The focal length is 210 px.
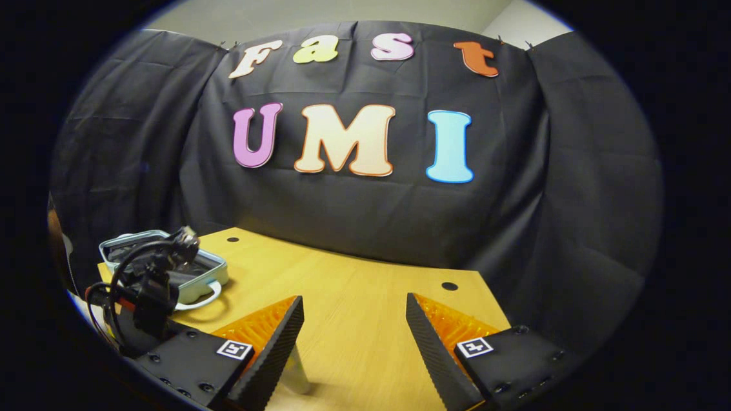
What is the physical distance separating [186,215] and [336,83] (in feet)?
3.488

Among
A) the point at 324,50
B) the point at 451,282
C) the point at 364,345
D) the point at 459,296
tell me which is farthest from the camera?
the point at 324,50

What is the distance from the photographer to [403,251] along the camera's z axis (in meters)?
0.732

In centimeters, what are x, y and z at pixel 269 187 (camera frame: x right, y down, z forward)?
(-38.4, -8.3, 76.3)

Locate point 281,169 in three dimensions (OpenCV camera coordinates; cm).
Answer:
(-32.5, -16.0, 74.9)

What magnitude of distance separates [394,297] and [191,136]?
1260 millimetres

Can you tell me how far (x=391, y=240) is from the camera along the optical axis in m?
0.730

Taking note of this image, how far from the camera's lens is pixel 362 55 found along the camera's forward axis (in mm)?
687

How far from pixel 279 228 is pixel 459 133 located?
2.692 ft

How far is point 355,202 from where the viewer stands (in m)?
0.729

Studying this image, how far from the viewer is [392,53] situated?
0.681 meters

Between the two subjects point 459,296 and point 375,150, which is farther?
point 375,150

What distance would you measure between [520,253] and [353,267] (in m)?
0.728

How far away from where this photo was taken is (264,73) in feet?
2.361

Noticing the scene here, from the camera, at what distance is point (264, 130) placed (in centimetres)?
71.4

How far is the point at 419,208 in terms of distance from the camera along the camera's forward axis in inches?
27.77

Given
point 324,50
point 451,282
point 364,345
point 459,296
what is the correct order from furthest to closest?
point 324,50, point 451,282, point 459,296, point 364,345

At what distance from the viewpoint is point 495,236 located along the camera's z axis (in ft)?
2.361

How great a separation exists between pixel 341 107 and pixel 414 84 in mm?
313

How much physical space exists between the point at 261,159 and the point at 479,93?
37.22 inches

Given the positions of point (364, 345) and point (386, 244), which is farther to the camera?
point (386, 244)

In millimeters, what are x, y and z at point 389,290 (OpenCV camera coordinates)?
(70, 273, 545)

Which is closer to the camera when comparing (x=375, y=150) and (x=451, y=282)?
(x=451, y=282)
